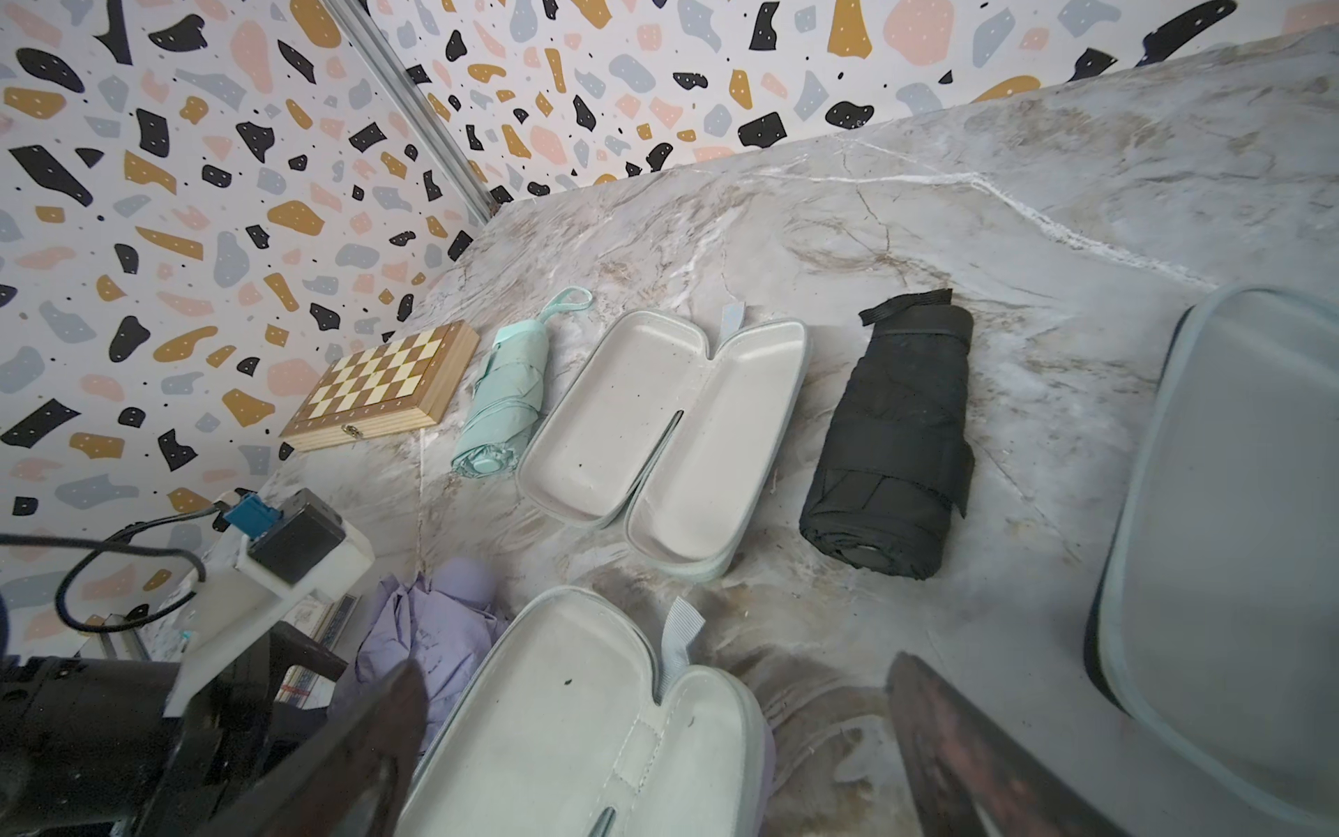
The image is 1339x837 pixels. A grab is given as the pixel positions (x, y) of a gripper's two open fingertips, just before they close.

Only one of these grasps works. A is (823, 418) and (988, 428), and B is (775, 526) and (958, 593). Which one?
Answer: A

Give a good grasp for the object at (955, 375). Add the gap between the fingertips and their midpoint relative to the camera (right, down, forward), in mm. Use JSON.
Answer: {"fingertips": [[826, 410], [990, 425]], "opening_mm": 84, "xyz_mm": [139, 1, 269]}

